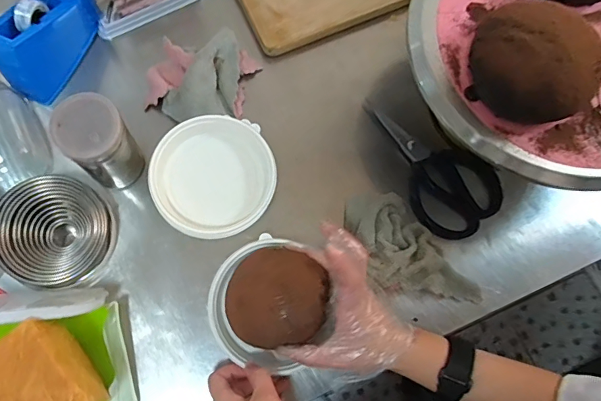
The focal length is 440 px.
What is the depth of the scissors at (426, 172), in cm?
52.2
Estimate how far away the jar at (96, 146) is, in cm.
47.4
